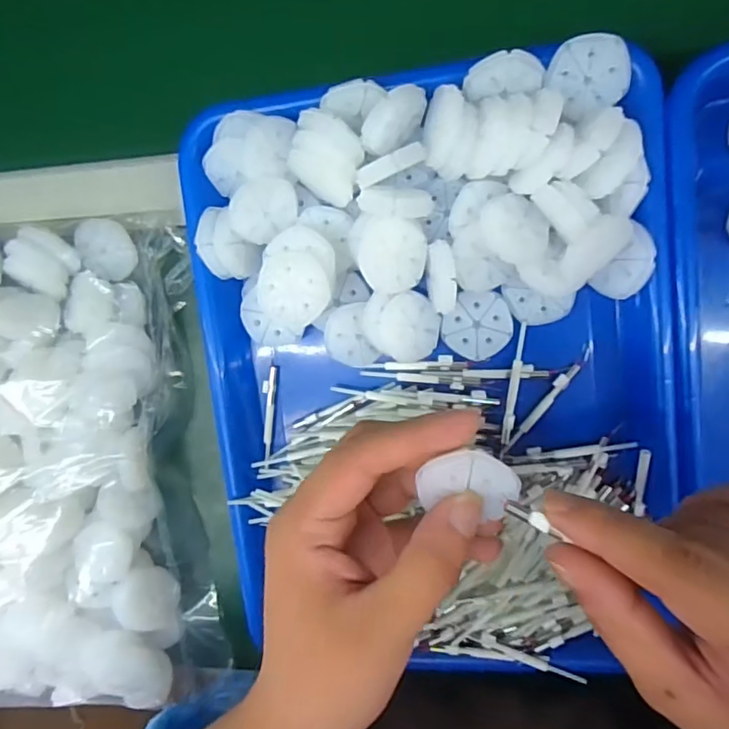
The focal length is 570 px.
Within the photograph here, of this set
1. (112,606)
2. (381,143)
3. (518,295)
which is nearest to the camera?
(381,143)

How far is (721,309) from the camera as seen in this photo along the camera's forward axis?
0.310 meters

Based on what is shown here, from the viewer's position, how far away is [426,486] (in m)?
0.221

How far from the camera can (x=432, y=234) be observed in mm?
316

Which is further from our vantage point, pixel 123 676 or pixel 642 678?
pixel 123 676

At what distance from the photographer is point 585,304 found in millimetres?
313

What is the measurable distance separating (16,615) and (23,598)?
18 mm

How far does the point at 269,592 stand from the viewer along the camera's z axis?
0.229m

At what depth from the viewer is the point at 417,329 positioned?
1.032ft

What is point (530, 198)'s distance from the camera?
0.292 meters

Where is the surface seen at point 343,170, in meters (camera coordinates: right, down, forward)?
(-0.011, -0.099, 0.291)

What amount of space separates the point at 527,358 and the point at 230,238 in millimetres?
177

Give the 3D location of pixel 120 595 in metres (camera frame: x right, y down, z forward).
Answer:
(-0.154, 0.146, 0.359)

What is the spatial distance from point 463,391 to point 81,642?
0.941ft

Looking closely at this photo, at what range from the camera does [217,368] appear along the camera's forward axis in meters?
0.330

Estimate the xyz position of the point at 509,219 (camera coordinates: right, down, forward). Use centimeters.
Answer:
(7.2, -7.3, 28.6)

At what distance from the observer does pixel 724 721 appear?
189mm

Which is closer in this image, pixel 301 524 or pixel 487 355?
pixel 301 524

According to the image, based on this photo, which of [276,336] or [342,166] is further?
[276,336]

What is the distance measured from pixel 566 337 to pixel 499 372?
4.1cm

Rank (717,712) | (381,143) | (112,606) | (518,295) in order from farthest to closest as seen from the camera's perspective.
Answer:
1. (112,606)
2. (518,295)
3. (381,143)
4. (717,712)

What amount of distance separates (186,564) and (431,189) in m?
0.287

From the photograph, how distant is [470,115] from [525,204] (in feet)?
0.172
